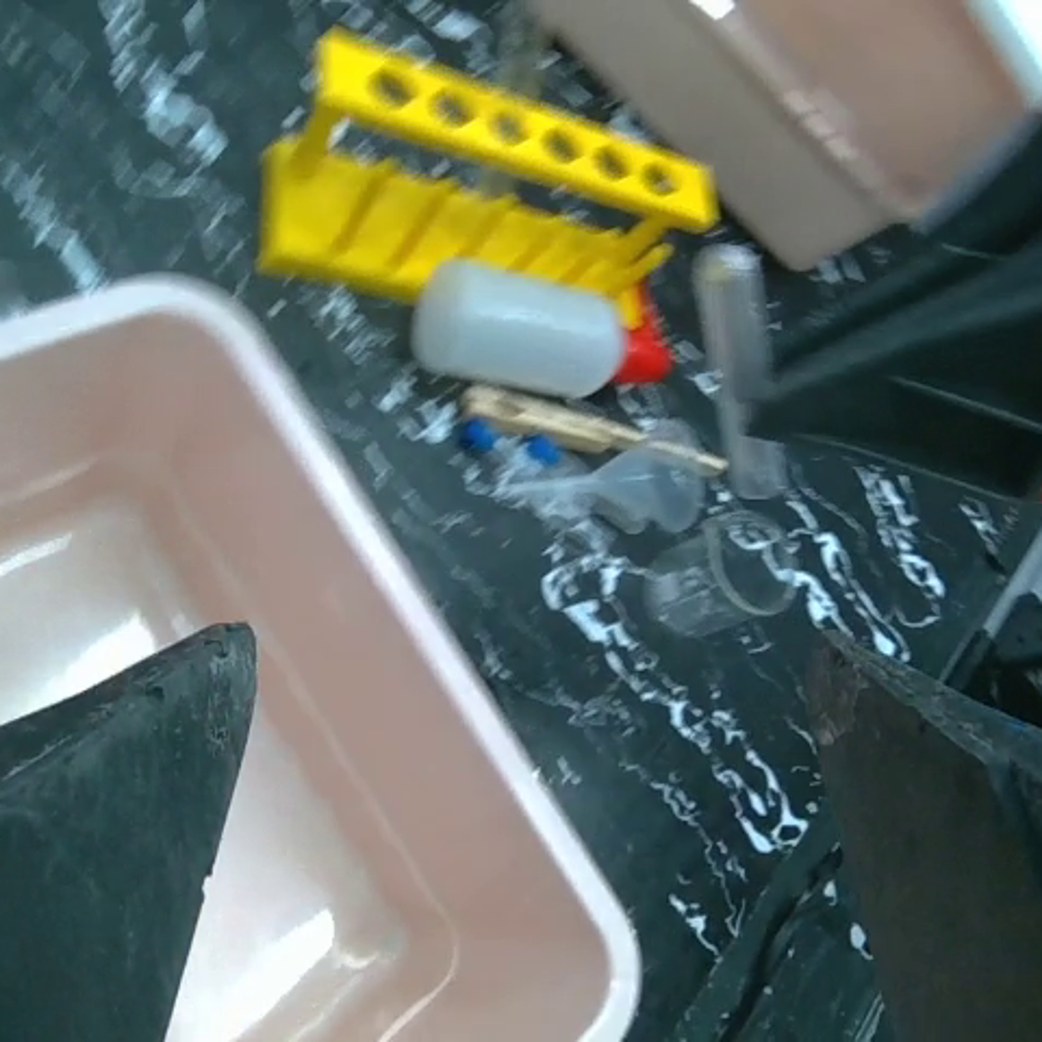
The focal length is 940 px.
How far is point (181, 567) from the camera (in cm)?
40.6
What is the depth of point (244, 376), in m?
0.31
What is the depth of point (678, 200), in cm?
53.0
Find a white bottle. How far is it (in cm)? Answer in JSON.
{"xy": [509, 331], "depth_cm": 49.1}
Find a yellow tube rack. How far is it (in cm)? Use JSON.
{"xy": [370, 222], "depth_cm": 51.1}
